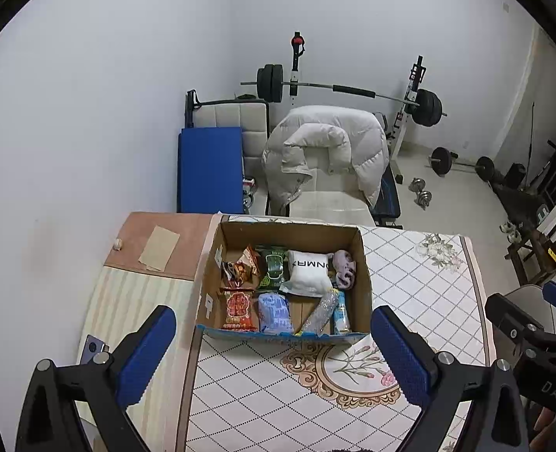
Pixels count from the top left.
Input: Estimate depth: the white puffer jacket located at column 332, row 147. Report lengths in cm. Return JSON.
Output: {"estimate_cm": 99.2}
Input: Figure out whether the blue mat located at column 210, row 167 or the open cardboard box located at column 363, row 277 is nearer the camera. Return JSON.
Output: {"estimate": "open cardboard box"}
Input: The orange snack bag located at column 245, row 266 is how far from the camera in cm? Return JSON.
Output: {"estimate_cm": 53.5}
